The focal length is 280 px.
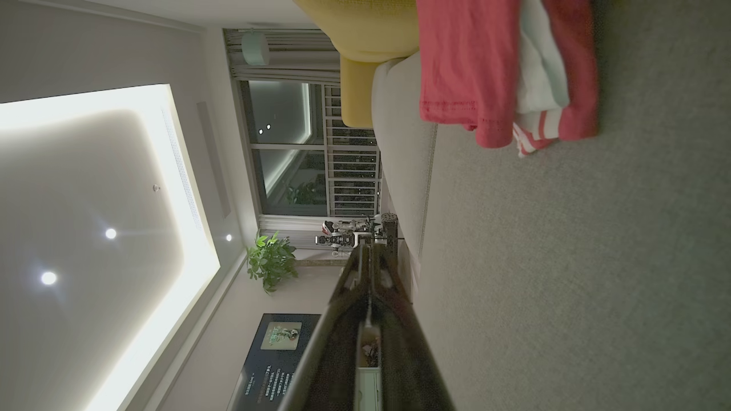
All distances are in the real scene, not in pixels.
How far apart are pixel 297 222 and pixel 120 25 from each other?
295.8 centimetres

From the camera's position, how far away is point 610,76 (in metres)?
0.130

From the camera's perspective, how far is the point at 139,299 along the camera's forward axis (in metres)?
2.402

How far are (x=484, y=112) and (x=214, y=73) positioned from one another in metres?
4.207

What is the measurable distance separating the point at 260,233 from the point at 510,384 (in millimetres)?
4678

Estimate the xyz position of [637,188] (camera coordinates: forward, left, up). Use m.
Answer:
(0.122, -0.121, 0.018)

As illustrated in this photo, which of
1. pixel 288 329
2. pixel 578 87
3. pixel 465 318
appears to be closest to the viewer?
pixel 578 87

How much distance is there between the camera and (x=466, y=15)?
0.546ft

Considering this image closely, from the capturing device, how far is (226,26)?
10.158ft

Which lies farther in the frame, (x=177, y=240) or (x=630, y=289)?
(x=177, y=240)

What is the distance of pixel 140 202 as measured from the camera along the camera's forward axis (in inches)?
94.78

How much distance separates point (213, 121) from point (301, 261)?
217.4 centimetres

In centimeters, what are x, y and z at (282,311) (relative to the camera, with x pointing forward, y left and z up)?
(334.1, 98.9, -99.3)

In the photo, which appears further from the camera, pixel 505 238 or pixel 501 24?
pixel 505 238

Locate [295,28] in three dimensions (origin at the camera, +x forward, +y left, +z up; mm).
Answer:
(3030, 771, 2194)

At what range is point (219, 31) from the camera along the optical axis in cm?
320.2

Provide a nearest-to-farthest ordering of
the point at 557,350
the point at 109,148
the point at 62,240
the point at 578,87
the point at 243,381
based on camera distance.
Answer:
the point at 578,87 → the point at 557,350 → the point at 62,240 → the point at 109,148 → the point at 243,381

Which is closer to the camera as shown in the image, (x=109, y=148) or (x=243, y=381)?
(x=109, y=148)

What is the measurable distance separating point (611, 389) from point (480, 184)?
17.0 centimetres

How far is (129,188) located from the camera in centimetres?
229.8

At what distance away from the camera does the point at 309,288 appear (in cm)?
369.4

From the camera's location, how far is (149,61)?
247.5 cm

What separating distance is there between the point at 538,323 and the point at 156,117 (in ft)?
10.968
